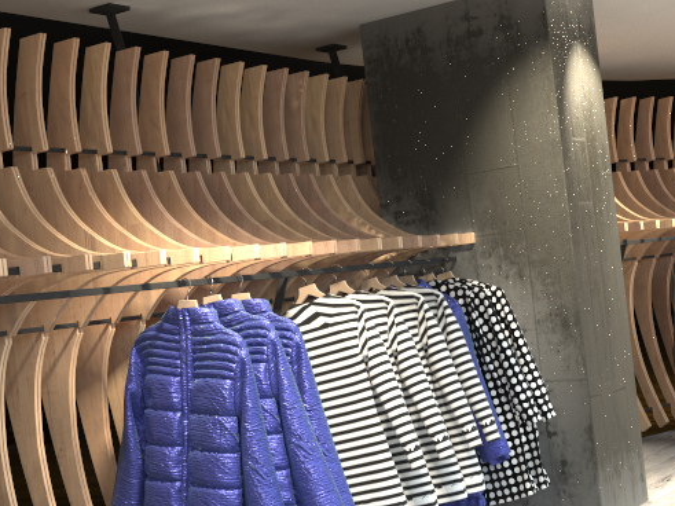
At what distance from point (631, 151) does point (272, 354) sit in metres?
5.23

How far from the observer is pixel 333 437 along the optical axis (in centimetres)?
528

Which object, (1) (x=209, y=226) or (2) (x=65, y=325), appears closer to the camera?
(2) (x=65, y=325)

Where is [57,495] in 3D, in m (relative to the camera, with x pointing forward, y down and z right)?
(9.45, 1.88, -2.17)

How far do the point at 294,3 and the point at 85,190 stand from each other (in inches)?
63.7

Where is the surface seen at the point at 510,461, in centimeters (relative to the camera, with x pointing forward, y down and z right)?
(593, 102, 85)

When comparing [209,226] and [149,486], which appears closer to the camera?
[149,486]

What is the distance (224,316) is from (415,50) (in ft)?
7.97

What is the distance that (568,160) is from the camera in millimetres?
6173

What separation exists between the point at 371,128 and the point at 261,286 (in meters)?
1.39

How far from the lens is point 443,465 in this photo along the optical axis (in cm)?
554

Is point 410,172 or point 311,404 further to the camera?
point 410,172

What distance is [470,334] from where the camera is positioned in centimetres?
603

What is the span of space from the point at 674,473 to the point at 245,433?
371cm

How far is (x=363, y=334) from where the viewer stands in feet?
17.0

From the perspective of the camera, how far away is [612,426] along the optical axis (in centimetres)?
628

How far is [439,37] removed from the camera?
256 inches

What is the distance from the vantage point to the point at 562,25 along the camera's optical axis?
6.30m

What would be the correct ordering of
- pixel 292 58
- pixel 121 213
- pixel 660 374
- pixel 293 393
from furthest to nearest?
1. pixel 660 374
2. pixel 292 58
3. pixel 121 213
4. pixel 293 393

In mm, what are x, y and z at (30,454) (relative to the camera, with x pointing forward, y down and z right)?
(4875, 805, -1224)

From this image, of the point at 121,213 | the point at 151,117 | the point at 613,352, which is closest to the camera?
the point at 121,213

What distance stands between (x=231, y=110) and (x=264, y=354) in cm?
185

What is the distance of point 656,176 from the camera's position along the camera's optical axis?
30.1 ft
